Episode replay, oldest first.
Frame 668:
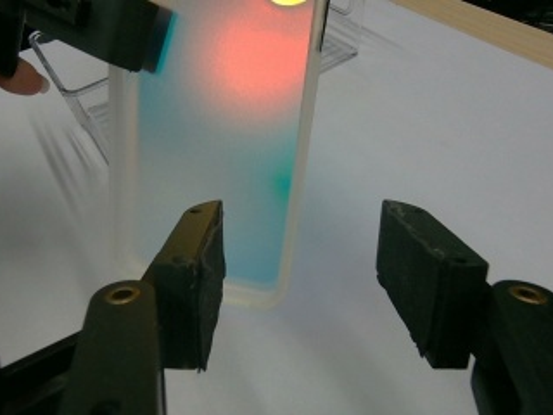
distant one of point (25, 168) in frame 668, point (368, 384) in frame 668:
Point (25, 168) in frame 668
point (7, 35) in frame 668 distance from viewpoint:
14.7cm
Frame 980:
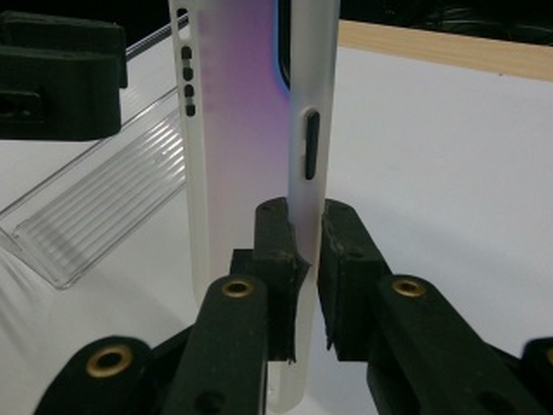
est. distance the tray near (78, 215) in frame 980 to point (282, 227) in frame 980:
25.6cm
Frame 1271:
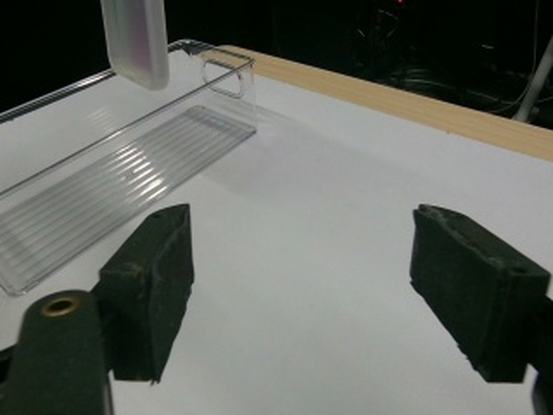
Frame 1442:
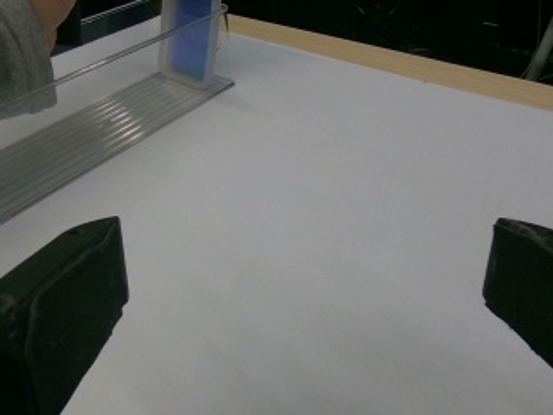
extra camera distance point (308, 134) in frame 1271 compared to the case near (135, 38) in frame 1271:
15.0cm
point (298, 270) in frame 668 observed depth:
22.0cm
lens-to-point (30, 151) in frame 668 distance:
30.0cm
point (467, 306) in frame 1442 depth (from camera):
19.3cm
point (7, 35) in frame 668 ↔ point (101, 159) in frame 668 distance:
14.7cm
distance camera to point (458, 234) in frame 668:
22.7cm
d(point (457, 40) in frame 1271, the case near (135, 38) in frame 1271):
166.4cm
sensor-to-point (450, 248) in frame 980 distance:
21.8cm
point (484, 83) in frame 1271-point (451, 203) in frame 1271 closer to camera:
Point (451, 203) in frame 1271
